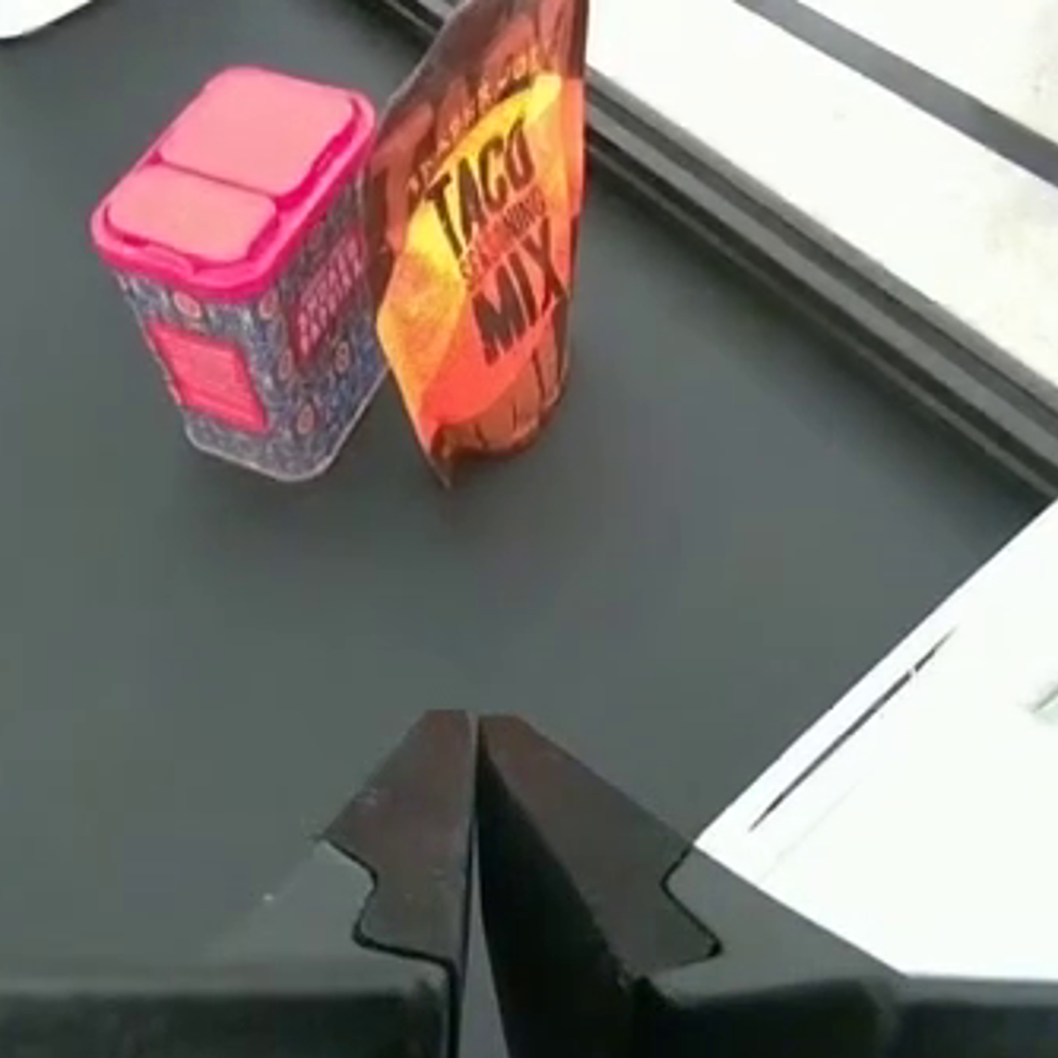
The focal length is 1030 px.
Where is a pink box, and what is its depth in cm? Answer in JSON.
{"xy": [226, 226], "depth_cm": 22.7}
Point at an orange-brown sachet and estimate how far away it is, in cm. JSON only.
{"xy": [473, 185], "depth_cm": 22.6}
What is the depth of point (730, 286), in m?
0.306
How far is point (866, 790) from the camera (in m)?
0.221
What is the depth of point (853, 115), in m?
1.520
